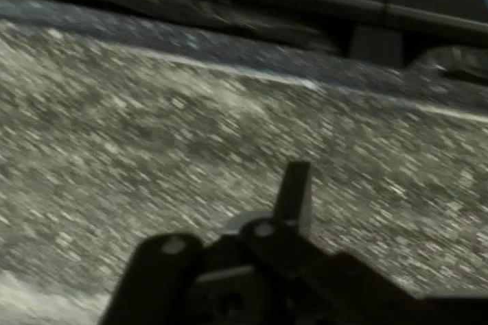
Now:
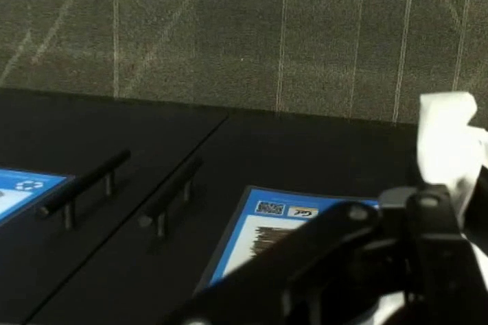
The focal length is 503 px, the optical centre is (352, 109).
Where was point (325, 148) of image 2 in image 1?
out of view
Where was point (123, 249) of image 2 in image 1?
out of view
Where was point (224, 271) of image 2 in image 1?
out of view
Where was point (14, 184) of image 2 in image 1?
out of view
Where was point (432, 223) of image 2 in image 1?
on the gripper
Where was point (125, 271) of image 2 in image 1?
out of view
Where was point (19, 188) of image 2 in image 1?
out of view
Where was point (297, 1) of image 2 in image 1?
out of view
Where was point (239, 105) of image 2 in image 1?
out of view
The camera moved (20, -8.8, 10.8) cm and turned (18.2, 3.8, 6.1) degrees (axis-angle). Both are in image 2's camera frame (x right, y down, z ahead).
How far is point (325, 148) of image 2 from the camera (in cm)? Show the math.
Match in image 1: out of view, so can't triangulate
Estimated depth ≈ 74.3 cm
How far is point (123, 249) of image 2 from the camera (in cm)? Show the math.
Match in image 1: out of view, so can't triangulate
Estimated depth ≈ 40.2 cm
